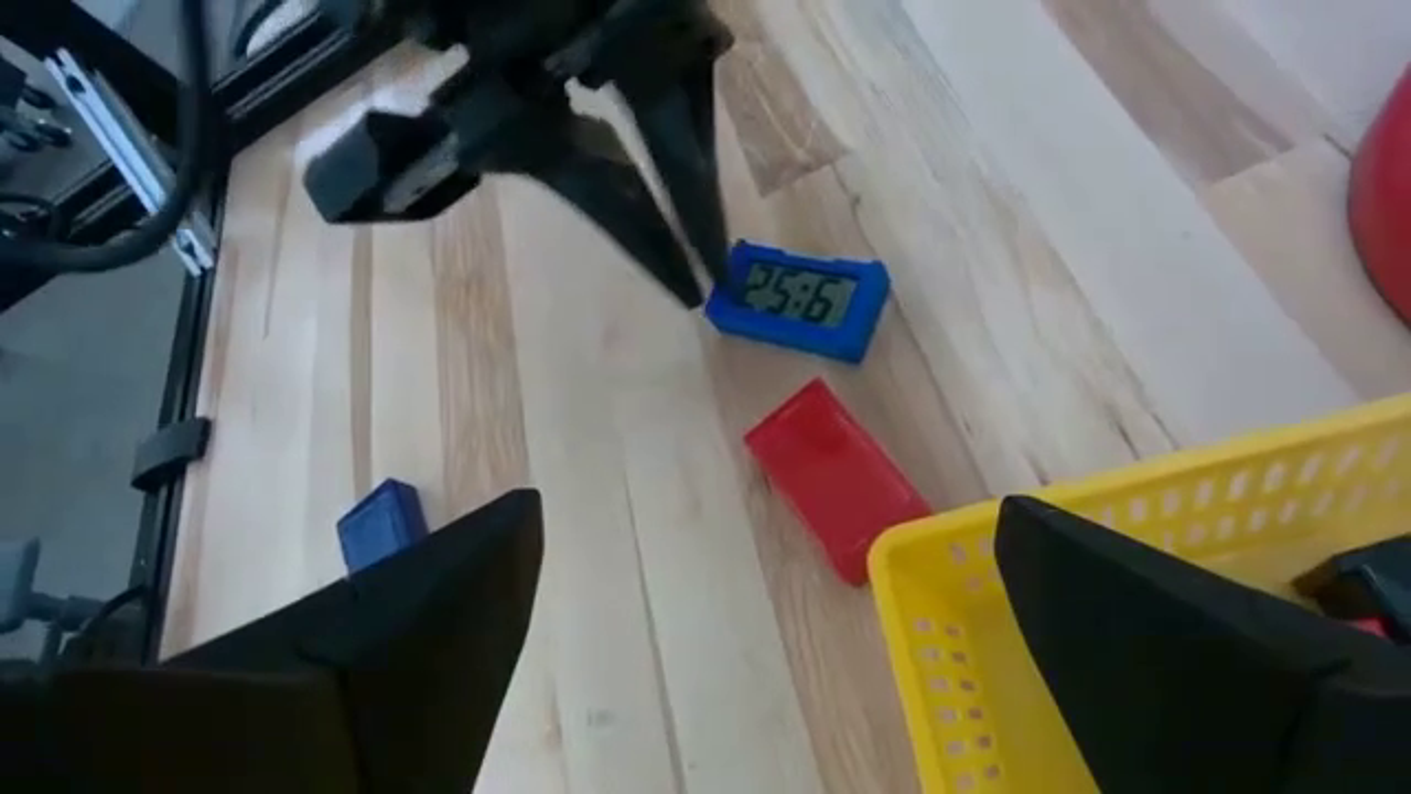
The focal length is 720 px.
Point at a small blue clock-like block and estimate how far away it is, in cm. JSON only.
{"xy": [799, 298], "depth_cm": 26.6}
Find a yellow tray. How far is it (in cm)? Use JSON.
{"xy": [1147, 519], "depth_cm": 17.1}
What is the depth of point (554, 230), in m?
0.358
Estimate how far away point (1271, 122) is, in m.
0.230
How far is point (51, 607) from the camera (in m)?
0.382
